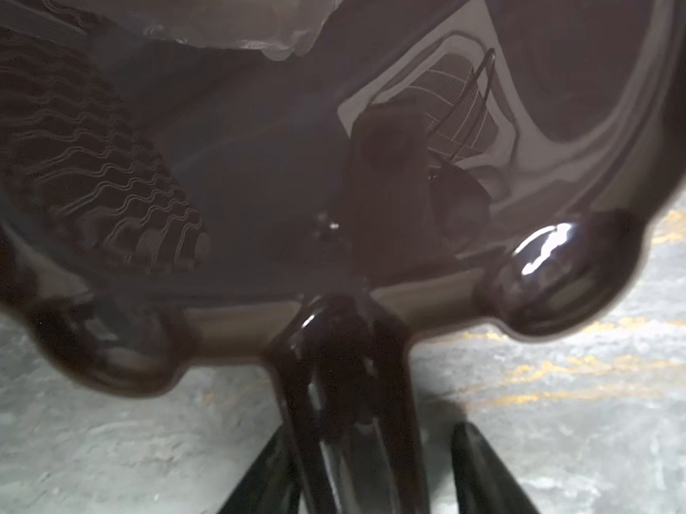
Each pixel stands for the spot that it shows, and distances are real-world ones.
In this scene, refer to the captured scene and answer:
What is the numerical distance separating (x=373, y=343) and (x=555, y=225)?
4.9 cm

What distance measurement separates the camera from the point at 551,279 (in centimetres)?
7.4

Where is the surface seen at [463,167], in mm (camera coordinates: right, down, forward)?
(27, -19, 73)

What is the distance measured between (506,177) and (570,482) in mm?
85

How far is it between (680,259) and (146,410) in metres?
0.14

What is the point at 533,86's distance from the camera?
6.8cm

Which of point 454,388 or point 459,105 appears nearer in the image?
point 459,105

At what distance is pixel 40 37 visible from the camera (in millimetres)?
78

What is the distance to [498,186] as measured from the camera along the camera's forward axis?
0.07 metres

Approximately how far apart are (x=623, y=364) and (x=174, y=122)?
121 mm

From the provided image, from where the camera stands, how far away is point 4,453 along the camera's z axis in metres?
0.11

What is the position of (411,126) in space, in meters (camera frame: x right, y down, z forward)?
(0.015, -0.026, 0.073)

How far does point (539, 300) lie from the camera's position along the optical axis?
0.245 feet

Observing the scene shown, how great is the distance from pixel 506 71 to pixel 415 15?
22 millimetres

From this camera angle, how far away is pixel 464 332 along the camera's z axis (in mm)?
86

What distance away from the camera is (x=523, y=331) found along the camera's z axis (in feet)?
0.25

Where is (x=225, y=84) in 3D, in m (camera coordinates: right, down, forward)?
(-0.025, -0.035, 0.077)

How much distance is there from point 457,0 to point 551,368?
8.4 cm

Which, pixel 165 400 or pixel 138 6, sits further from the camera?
pixel 165 400

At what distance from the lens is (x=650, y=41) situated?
0.205 feet

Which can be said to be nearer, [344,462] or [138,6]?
[138,6]
